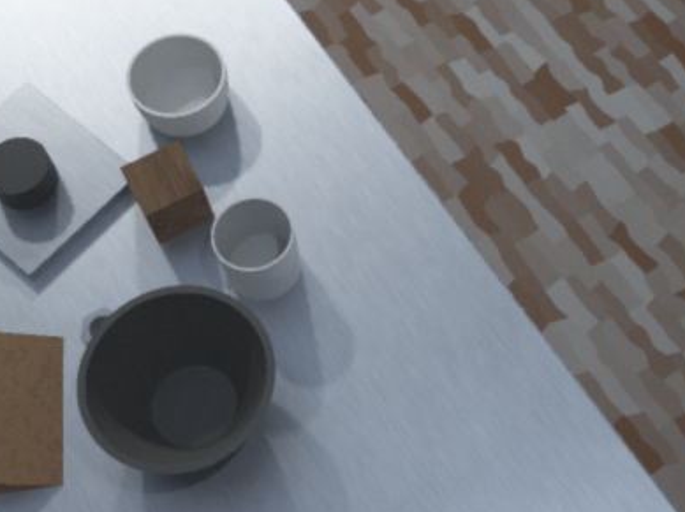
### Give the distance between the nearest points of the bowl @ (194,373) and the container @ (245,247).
~2.0 cm

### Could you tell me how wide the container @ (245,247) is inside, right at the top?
~4.9 cm

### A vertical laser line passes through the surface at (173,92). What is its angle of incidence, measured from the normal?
~0°

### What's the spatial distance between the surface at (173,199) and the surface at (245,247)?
~5.9 cm

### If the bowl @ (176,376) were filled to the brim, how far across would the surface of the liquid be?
~10.8 cm

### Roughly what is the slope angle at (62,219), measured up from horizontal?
~0°

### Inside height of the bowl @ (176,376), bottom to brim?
~5.5 cm

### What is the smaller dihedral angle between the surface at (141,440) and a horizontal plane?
~61°

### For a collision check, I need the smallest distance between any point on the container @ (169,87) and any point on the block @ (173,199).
~2.3 cm

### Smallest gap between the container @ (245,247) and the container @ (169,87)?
~8.5 cm

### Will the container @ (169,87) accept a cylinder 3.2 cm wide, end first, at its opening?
yep

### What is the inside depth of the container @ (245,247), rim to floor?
~4.8 cm

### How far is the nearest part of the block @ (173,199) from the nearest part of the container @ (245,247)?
~2.6 cm

